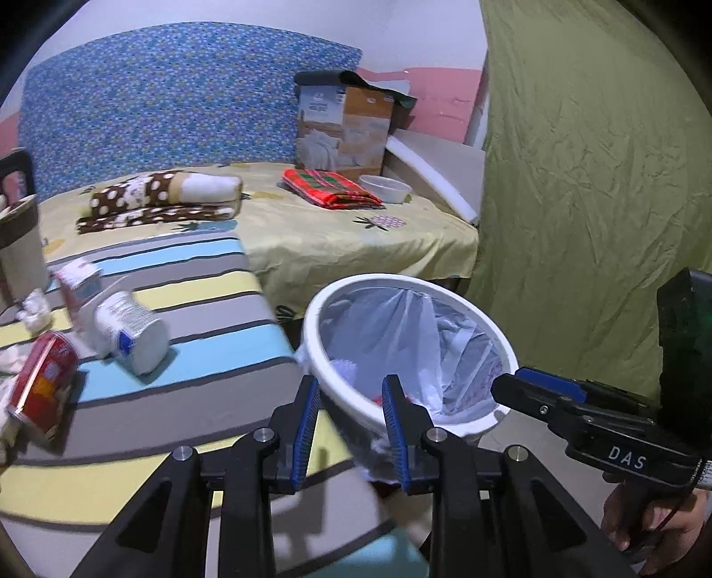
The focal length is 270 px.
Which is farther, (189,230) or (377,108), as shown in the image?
(377,108)

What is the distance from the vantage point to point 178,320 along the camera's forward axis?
0.755 feet

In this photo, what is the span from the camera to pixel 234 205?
65.4cm

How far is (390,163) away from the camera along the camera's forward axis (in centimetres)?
125.3

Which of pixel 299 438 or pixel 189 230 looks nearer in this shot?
pixel 299 438

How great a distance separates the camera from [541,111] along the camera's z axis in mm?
603

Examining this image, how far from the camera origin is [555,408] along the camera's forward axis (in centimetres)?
10.4

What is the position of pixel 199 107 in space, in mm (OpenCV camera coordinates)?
(-738, -977, 879)

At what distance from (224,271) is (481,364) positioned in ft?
1.14

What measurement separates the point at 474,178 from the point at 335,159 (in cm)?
60.3

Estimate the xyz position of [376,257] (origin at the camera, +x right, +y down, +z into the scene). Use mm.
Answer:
(60, -140, 704)

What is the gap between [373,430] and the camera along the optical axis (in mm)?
195

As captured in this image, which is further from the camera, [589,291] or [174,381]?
[589,291]

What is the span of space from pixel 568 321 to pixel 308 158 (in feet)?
4.54

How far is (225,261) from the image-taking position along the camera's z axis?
1.079 ft

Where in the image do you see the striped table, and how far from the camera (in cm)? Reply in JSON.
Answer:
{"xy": [196, 285], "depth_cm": 28.0}

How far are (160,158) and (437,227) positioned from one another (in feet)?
4.26

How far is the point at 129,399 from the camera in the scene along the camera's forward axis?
151 millimetres
